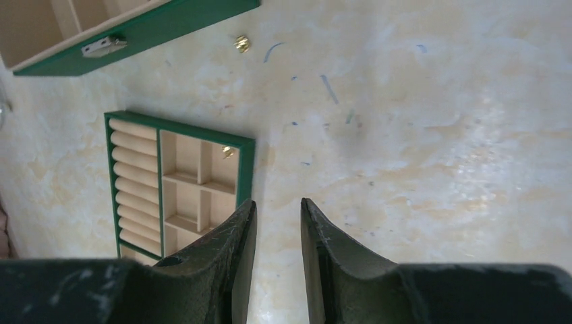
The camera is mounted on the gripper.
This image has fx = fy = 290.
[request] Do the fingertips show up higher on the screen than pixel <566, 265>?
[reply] yes
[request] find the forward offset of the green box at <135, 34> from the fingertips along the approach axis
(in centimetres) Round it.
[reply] 14
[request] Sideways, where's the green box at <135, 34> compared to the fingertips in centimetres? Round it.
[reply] left: 11
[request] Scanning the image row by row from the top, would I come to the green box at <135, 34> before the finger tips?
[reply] yes
